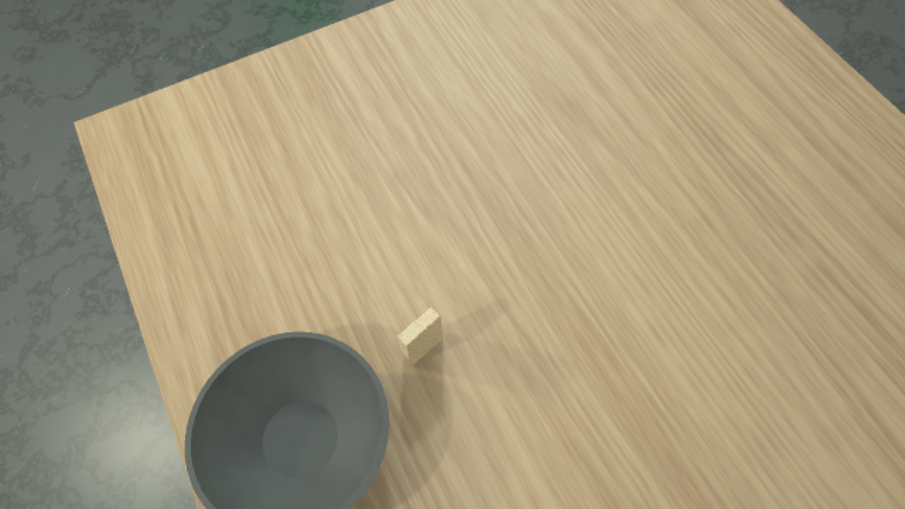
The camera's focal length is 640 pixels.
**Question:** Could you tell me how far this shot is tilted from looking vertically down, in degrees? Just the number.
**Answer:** 27

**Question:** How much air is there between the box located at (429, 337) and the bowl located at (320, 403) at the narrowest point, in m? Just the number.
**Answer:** 0.030

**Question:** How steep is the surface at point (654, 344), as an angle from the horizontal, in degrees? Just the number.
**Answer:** 0

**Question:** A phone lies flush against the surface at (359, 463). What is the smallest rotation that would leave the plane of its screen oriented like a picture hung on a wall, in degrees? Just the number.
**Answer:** 45

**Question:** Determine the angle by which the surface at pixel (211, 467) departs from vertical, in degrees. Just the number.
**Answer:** 41

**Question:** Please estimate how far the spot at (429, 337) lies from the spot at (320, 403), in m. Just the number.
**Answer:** 0.110

